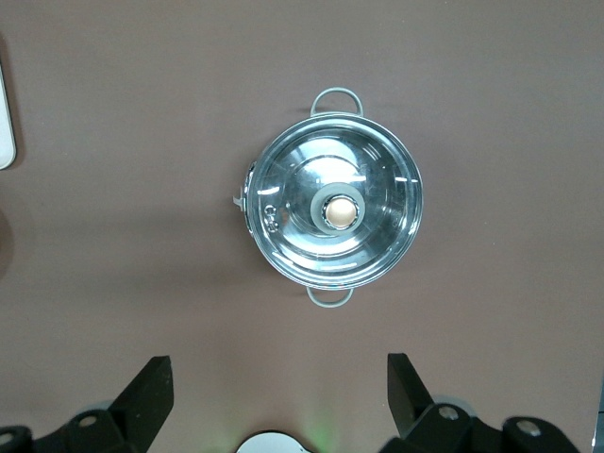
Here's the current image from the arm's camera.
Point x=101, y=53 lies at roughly 22.1 in from the camera.
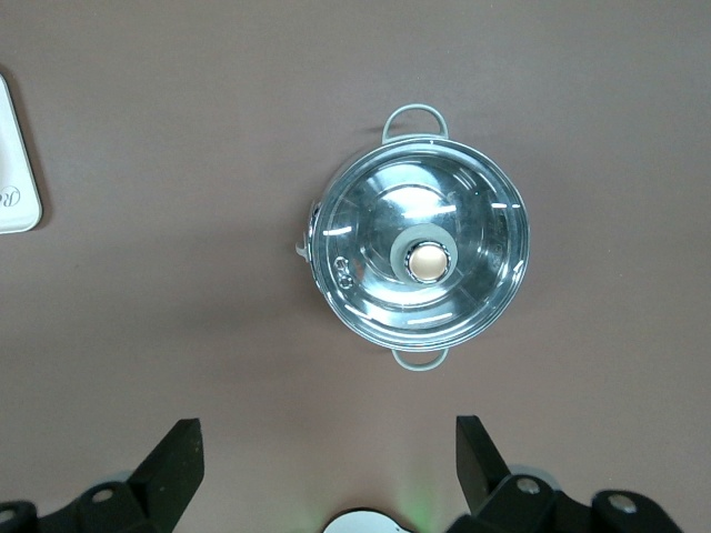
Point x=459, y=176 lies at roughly 19.7 in from the camera.
